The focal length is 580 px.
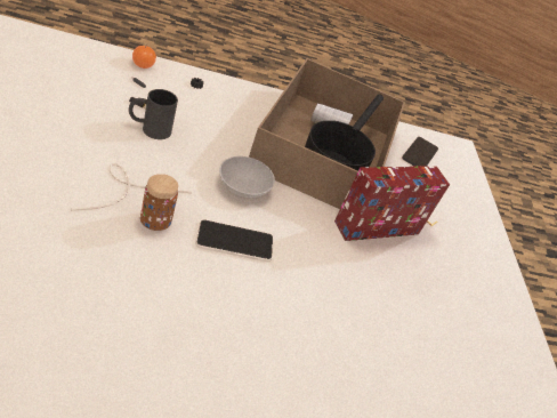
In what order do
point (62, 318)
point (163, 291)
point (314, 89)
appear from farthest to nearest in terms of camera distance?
point (314, 89), point (163, 291), point (62, 318)

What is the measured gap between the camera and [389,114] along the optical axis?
163.2 cm

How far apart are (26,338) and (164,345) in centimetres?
21.2

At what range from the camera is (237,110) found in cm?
155.7

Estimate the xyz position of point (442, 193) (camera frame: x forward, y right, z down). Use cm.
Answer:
(130.0, 37.2, -3.5)

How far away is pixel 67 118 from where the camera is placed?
135.0cm

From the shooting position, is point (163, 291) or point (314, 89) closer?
point (163, 291)

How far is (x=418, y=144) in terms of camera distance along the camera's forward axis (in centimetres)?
167.4

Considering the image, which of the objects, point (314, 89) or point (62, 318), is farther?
point (314, 89)

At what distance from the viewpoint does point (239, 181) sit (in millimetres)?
1351

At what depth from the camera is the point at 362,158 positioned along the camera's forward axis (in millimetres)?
1484

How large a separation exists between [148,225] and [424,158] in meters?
0.83

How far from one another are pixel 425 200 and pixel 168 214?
563mm

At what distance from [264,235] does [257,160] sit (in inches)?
8.36

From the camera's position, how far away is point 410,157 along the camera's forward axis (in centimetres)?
161.5

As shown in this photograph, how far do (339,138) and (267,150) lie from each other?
246 millimetres

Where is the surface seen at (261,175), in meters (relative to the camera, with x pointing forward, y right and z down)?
(1.367, -0.038, -0.079)

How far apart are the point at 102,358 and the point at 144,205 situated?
0.31m

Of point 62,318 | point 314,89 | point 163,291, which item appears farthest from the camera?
point 314,89

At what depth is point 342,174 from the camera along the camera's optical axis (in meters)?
1.32

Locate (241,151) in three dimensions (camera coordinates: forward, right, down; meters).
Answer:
(1.437, -0.090, -0.142)

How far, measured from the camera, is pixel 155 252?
114.4 cm
